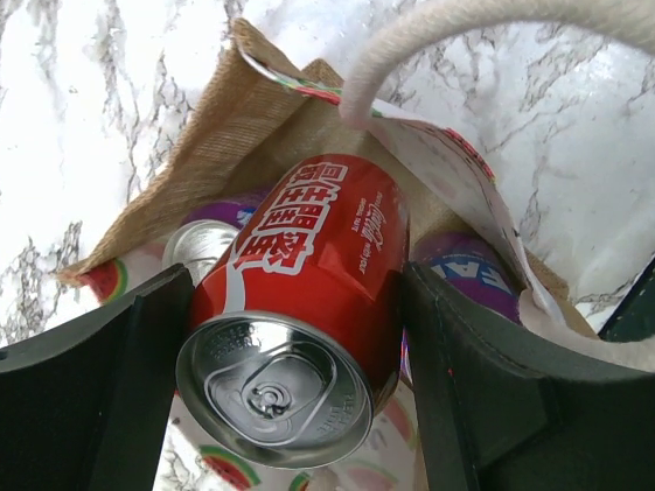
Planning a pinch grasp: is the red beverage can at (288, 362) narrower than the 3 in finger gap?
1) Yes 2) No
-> 1
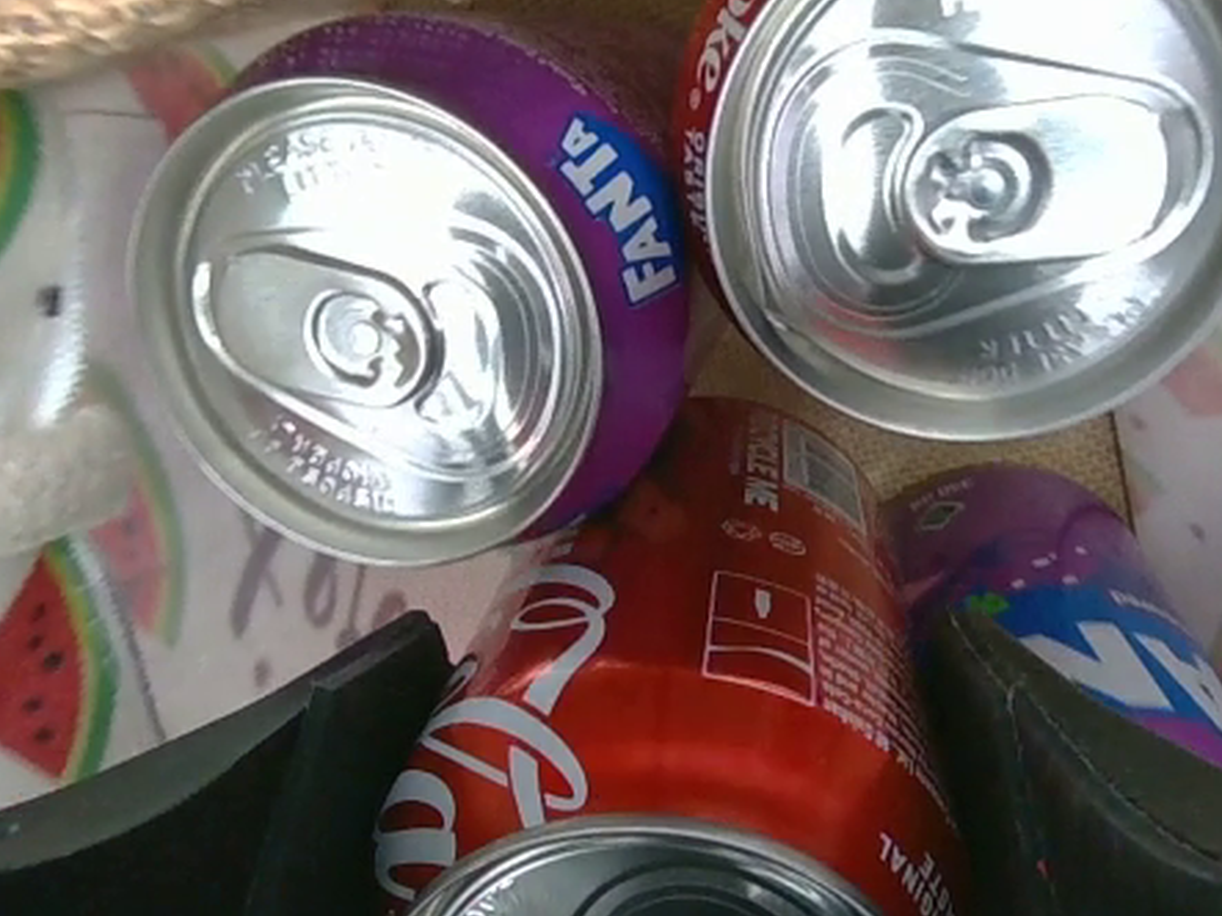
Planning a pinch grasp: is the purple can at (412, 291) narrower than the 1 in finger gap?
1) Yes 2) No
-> 2
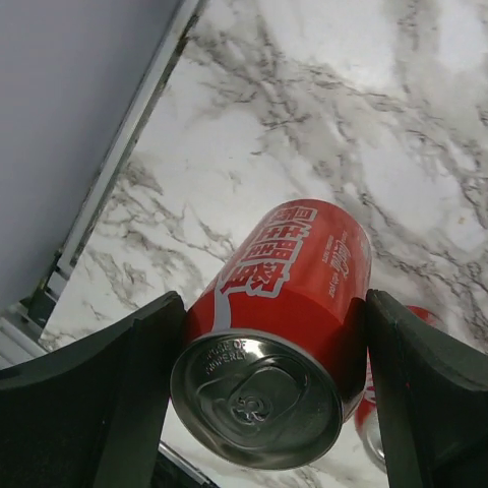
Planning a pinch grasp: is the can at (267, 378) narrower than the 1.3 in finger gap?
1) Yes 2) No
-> 2
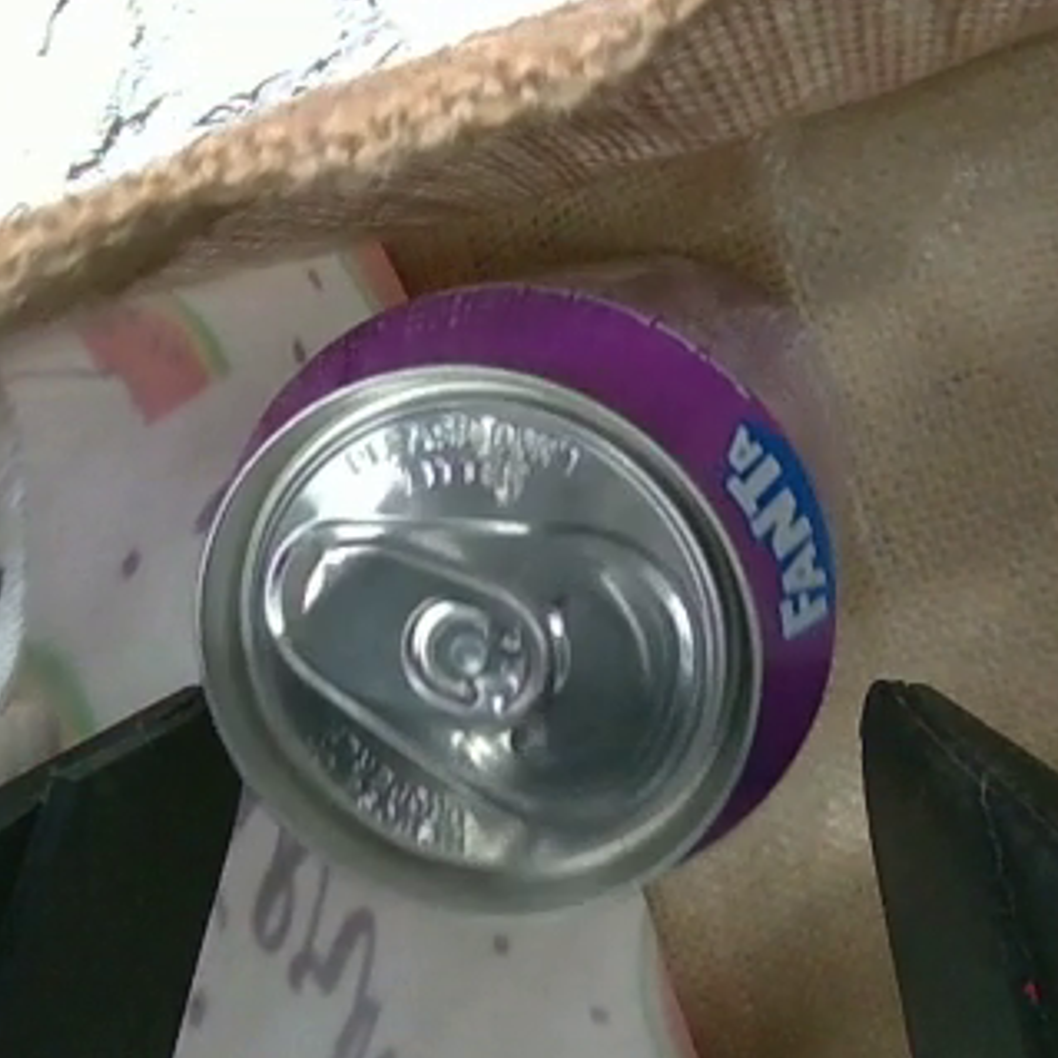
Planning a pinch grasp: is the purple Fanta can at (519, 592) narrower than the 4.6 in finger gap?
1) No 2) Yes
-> 2
